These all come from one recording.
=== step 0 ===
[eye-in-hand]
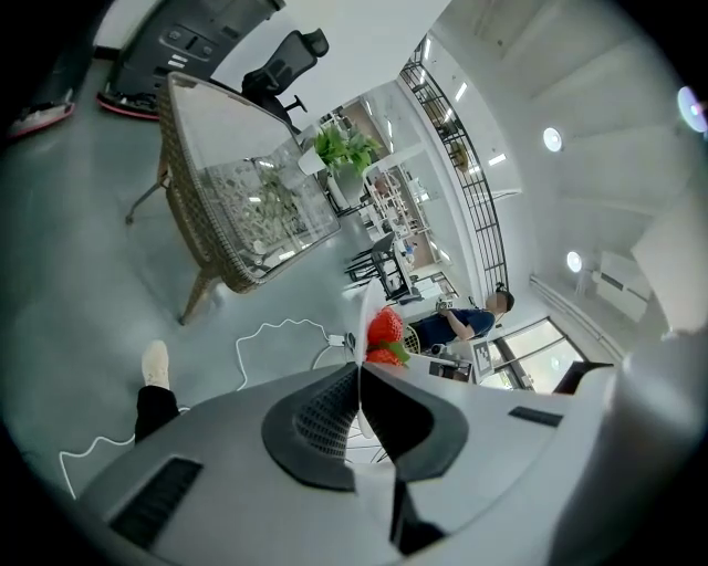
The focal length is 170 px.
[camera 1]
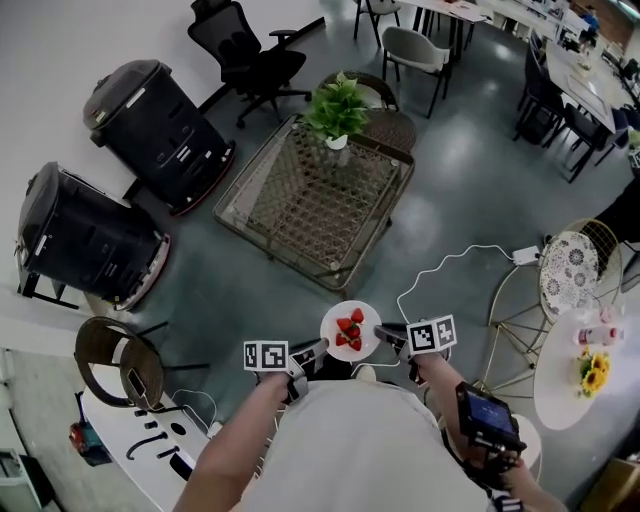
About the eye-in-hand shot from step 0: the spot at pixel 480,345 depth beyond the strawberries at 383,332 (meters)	0.09
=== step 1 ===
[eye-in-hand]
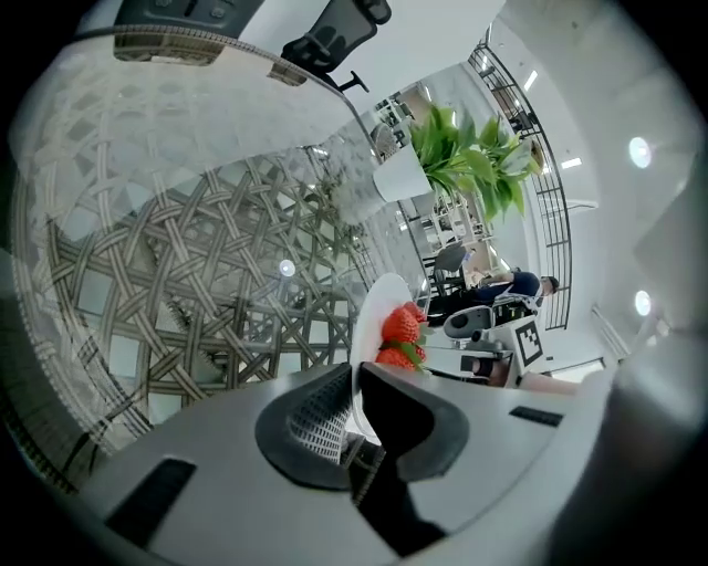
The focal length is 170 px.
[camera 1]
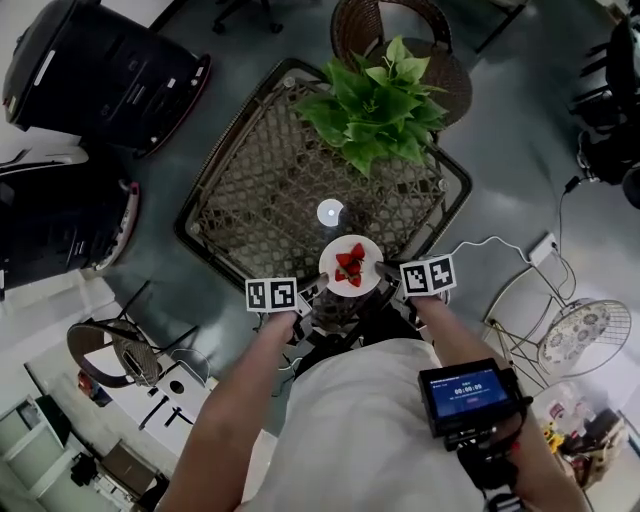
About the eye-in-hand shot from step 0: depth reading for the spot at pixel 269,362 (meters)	0.86
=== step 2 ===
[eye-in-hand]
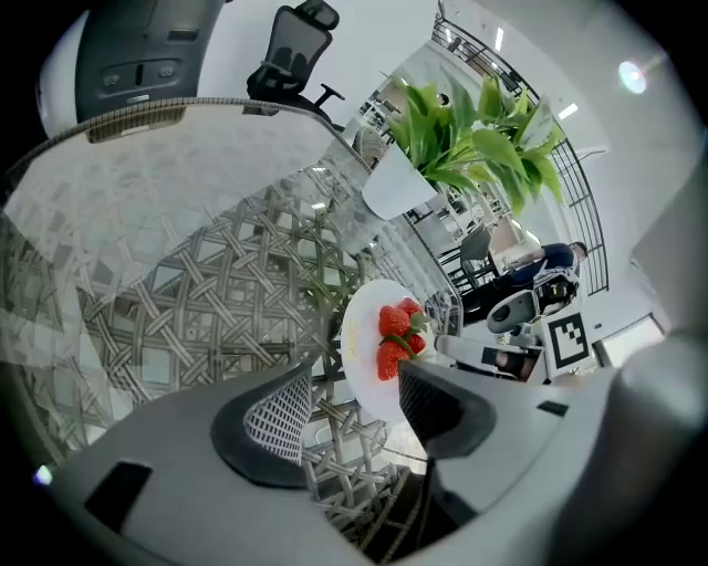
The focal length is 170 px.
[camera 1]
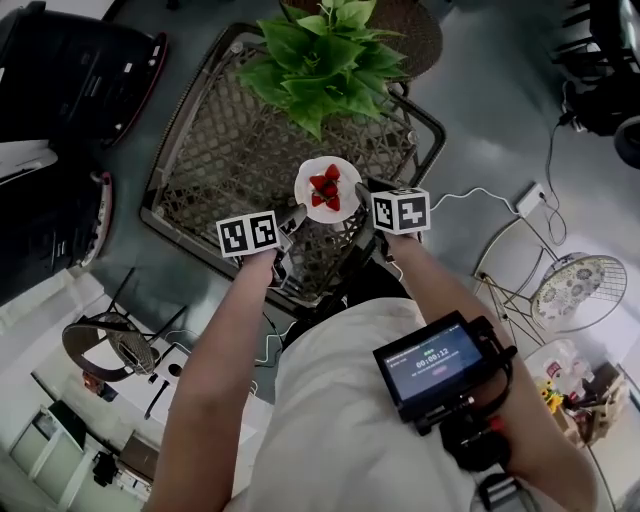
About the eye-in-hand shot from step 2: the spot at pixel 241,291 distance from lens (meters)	0.12
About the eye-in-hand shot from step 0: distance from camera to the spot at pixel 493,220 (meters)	3.90
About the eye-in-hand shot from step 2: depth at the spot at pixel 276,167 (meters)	0.18
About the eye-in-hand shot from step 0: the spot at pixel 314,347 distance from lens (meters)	1.26
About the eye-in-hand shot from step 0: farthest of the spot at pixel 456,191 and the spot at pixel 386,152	spot at pixel 386,152
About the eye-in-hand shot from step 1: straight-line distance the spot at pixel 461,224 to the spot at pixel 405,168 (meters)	4.31
